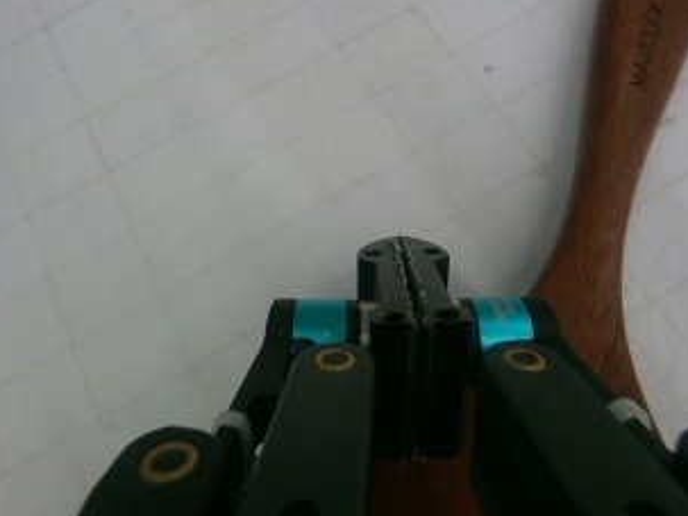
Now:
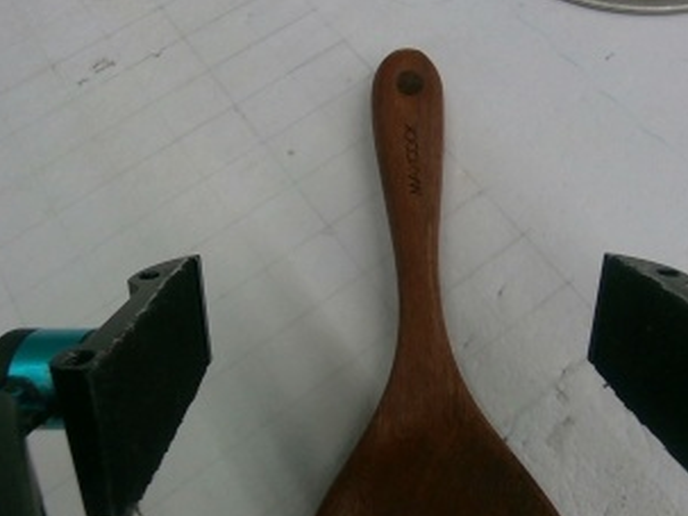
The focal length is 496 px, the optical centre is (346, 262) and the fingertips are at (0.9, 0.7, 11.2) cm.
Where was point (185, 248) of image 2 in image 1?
[351, 180]
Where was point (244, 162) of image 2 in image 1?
[426, 77]
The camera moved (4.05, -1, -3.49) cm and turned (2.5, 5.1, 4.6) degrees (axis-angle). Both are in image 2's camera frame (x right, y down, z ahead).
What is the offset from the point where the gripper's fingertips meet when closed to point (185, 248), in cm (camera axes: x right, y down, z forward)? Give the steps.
Match in image 1: (351, 180)
Lens distortion: small
Corrected for the turn = (351, 180) rotated by (-2.5, -5.1, -4.6) degrees = (301, 203)
Disparity in x = 301 - 185 = 116 px
Pixels from centre = 301 - 346 = -45 px
Depth = (focal length * move right - pixels from centre * move ahead) / disparity = (496 * 4.05 - (-45) * (-3.49)) / 116 = (2008.8 - 157.05) / 116 = 1851.75 / 116 = 16.0 cm
Right of the camera = (x - centre x) * depth / focal length = (185 - 346) * 16.0 / 496 = -5.2 cm
Down from the camera = (y - centre y) * depth / focal length = (248 - 262) * 16.0 / 496 = -0.5 cm
From the fingertips = (right, down, depth) - fingertips = (-5.2, -0.5, 16.0) - (0.9, 0.7, 11.2) = (-6.1, -1.2, 4.8) cm
Would the fingertips close on that exact spot? no
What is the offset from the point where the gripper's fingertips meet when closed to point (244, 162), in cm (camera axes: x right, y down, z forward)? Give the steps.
Match in image 1: (426, 77)
Lens distortion: small
Corrected for the turn = (426, 77) rotated by (-2.5, -5.1, -4.6) degrees = (367, 99)
Disparity in x = 367 - 244 = 123 px
Pixels from centre = 367 - 346 = 21 px
Depth = (focal length * move right - pixels from centre * move ahead) / disparity = (496 * 4.05 - 21 * (-3.49)) / 123 = (2008.8 - (-73.29)) / 123 = 2082.09 / 123 = 16.9 cm
Right of the camera = (x - centre x) * depth / focal length = (244 - 346) * 16.9 / 496 = -3.5 cm
Down from the camera = (y - centre y) * depth / focal length = (162 - 262) * 16.9 / 496 = -3.4 cm
From the fingertips = (right, down, depth) - fingertips = (-3.5, -3.4, 16.9) - (0.9, 0.7, 11.2) = (-4.4, -4.1, 5.7) cm
Would the fingertips close on that exact spot? no
